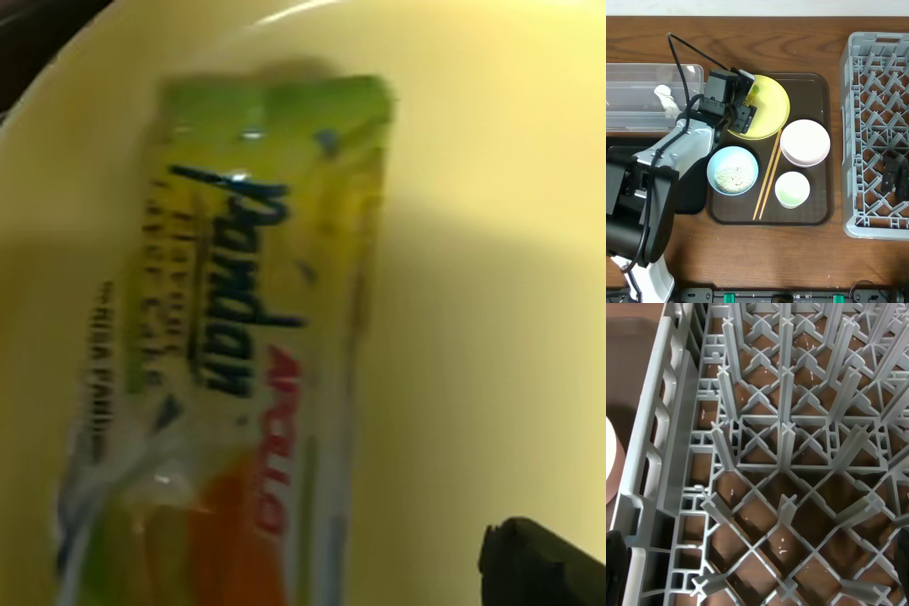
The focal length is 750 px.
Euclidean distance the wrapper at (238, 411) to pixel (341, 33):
7.4 centimetres
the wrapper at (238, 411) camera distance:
12.2 centimetres
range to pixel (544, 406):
14.1 centimetres
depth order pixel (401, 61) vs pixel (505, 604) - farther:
pixel (401, 61)
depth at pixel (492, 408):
14.1 centimetres
